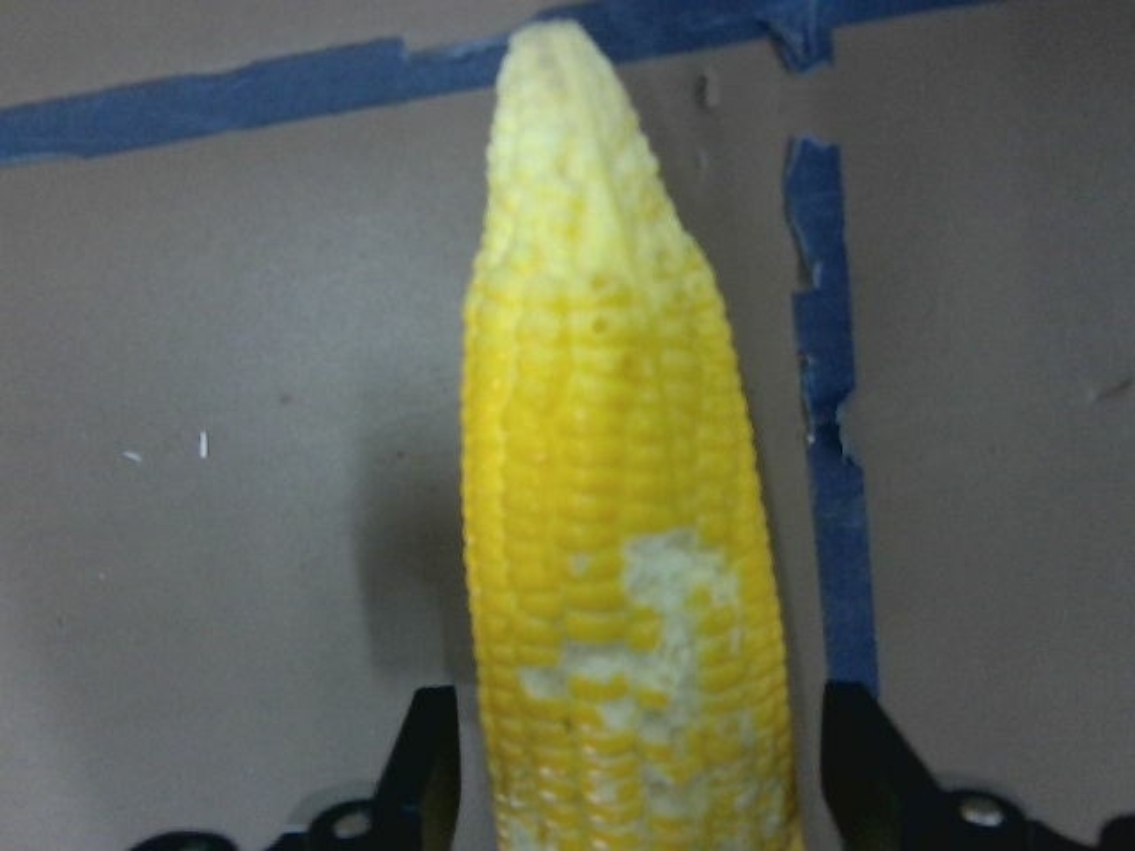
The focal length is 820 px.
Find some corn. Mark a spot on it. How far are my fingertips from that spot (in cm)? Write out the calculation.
Where the fingertips would meet: at (636, 723), depth ≈ 16.0 cm
Corn: at (628, 639), depth ≈ 10.8 cm
Ahead = object depth - fingertip depth = 10.8 - 16.0 = -5.2 cm
Right of the fingertips ≈ -0.5 cm
Down from the fingertips ≈ -3.0 cm
Total distance = √(ahead² + right² + down²) = √((-5.2)² + (-0.5)² + (-3.0)²) = 6.0 cm
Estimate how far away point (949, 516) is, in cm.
15.4
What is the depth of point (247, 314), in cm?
14.3
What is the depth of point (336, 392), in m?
0.15
